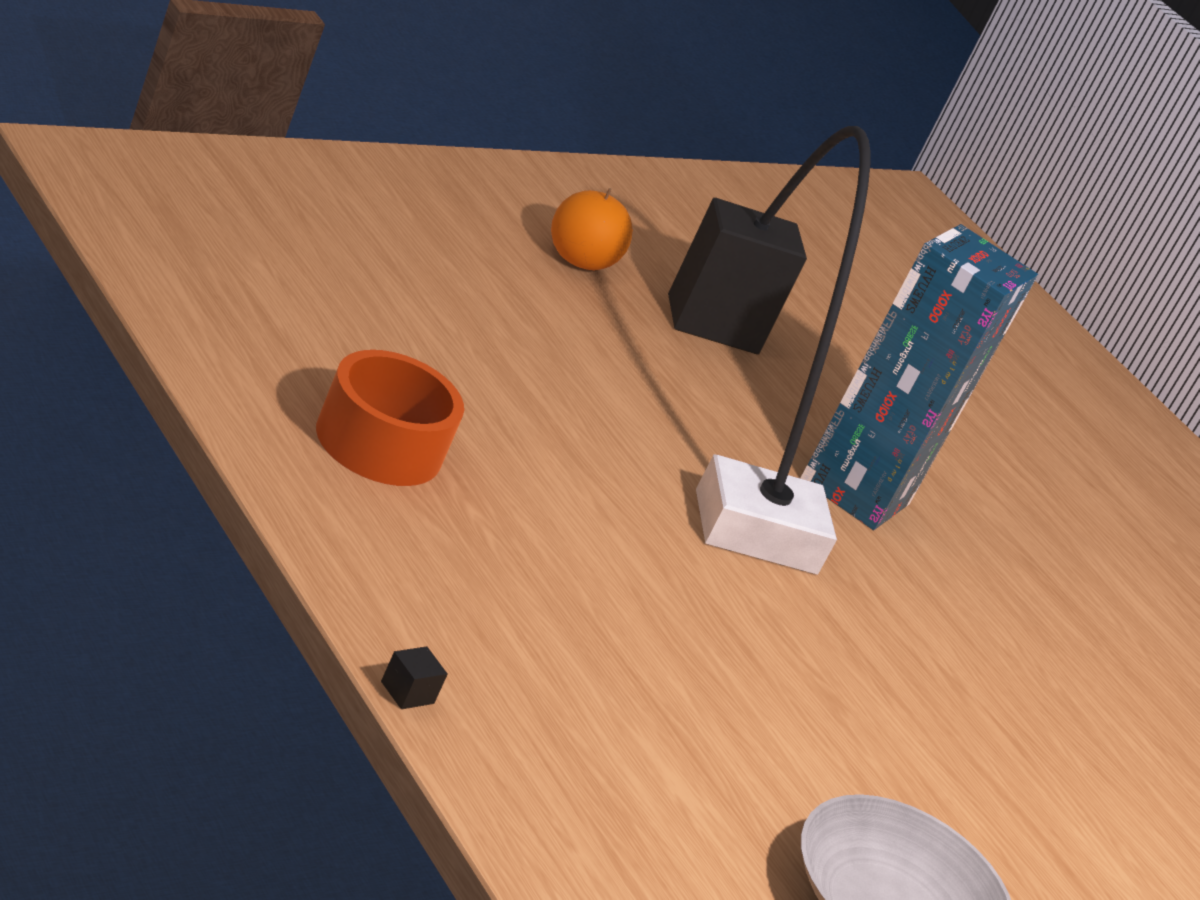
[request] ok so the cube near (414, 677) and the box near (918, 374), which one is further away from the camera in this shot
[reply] The box.
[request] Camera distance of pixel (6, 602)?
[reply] About 273 cm.
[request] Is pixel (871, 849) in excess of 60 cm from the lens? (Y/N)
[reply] Y.
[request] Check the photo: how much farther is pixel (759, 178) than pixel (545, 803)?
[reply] About 85 cm.
